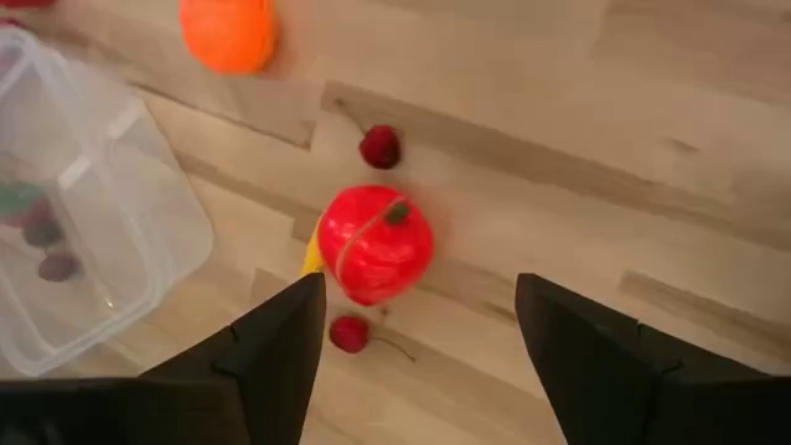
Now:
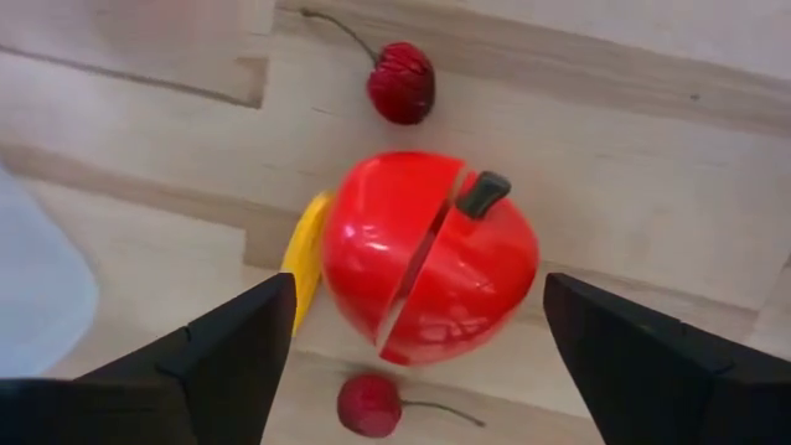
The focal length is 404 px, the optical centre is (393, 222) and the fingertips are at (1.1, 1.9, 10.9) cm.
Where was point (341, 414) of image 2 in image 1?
[331, 336]
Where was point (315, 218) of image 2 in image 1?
[323, 217]
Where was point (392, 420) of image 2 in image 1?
[360, 344]
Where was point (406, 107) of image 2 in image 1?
[379, 161]
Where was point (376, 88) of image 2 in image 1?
[363, 149]
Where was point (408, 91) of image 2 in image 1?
[380, 153]
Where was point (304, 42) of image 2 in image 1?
[336, 116]
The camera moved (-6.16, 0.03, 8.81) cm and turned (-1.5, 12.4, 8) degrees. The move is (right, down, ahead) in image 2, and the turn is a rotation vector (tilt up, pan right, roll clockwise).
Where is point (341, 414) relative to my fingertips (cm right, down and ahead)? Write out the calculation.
In image 1: (331, 336)
Lens distortion: small
Corrected for the turn = (331, 336) rotated by (1.5, -12.4, -8) degrees = (255, 345)
Parallax in x = 255 - 341 = -86 px
Pixels from centre = 255 - 393 = -138 px
Depth = (focal length * move right - pixels from centre * move ahead) / parallax = (404 * (-6.16) - (-138) * 8.81) / (-86) = (-2488.64 - (-1215.78)) / (-86) = -1272.86 / (-86) = 14.8 cm
Right of the camera = (x - centre x) * depth / focal length = (341 - 393) * 14.8 / 404 = -1.9 cm
Down from the camera = (y - centre y) * depth / focal length = (414 - 222) * 14.8 / 404 = 7.0 cm
Offset = (right, down, depth) - fingertips = (-1.9, 7.0, 14.8) - (1.1, 1.9, 10.9) = (-3.0, 5.1, 3.9) cm
Between the fingers? no
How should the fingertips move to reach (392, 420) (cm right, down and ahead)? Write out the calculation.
In image 1: (360, 344)
Lens distortion: small
Corrected for the turn = (360, 344) rotated by (1.5, -12.4, -8) degrees = (287, 347)
Parallax in x = 287 - 392 = -105 px
Pixels from centre = 287 - 393 = -106 px
Depth = (focal length * move right - pixels from centre * move ahead) / parallax = (404 * (-6.16) - (-106) * 8.81) / (-105) = (-2488.64 - (-933.86)) / (-105) = -1554.78 / (-105) = 14.8 cm
Right of the camera = (x - centre x) * depth / focal length = (392 - 393) * 14.8 / 404 = 0.0 cm
Down from the camera = (y - centre y) * depth / focal length = (420 - 222) * 14.8 / 404 = 7.3 cm
Offset = (right, down, depth) - fingertips = (0.0, 7.3, 14.8) - (1.1, 1.9, 10.9) = (-1.1, 5.4, 3.9) cm
Between the fingers? no
